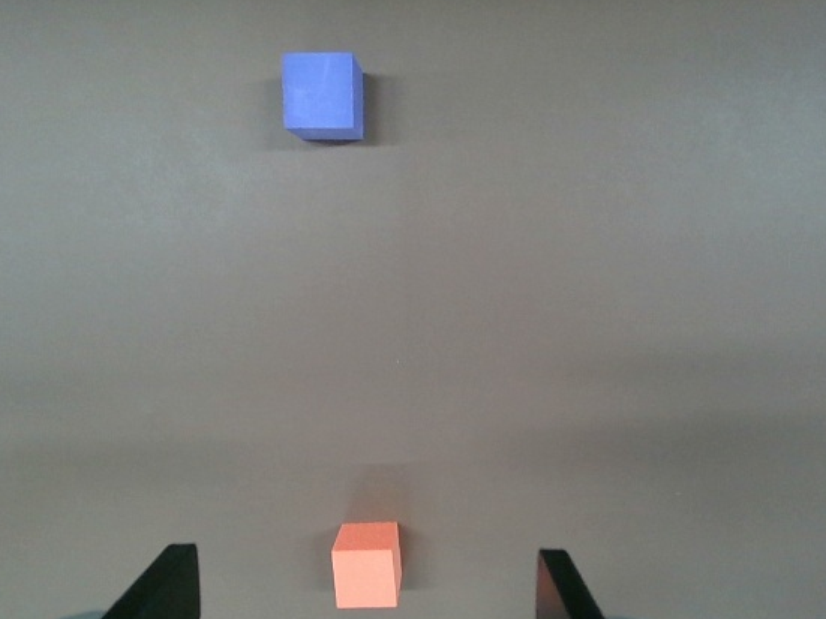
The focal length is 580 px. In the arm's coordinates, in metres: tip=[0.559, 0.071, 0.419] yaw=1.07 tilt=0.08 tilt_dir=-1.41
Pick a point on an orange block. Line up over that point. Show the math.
Orange block: at (366, 552)
Going straight down, the gripper lands at: (424, 337)
Gap right in the image ≈ -0.057 m
Gap up in the image ≈ -0.206 m
Image right, in the arm's axes = (cos(yaw), sin(yaw)) = (cos(1.07), sin(1.07)) = (0.480, 0.877)
Image up, in the arm's axes = (-sin(yaw), cos(yaw)) = (-0.877, 0.480)
Move = gap right × image right + gap up × image up = -0.057 × (0.480, 0.877) + (-0.206) × (-0.877, 0.480) = (0.153, -0.149) m
Target = tip + move = (0.559, 0.071) + (0.153, -0.149) = (0.712, -0.078) m
Distance to move = √(0.153² + (-0.149)²) = 0.214 m
Lined up already (within 0.02 m)? 0.214 ≥ 0.02, so no
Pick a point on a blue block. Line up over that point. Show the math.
Blue block: at (323, 83)
Going straight down, the gripper lands at: (424, 337)
Gap right in the image ≈ -0.081 m
Gap up in the image ≈ 0.227 m
Image right, in the arm's axes = (cos(yaw), sin(yaw)) = (cos(1.07), sin(1.07)) = (0.480, 0.877)
Image up, in the arm's axes = (-sin(yaw), cos(yaw)) = (-0.877, 0.480)
Move = gap right × image right + gap up × image up = -0.081 × (0.480, 0.877) + 0.227 × (-0.877, 0.480) = (-0.238, 0.038) m
Target = tip + move = (0.559, 0.071) + (-0.238, 0.038) = (0.321, 0.109) m
Distance to move = √((-0.238)² + 0.038²) = 0.241 m
Lined up already (within 0.02 m)? 0.241 ≥ 0.02, so no
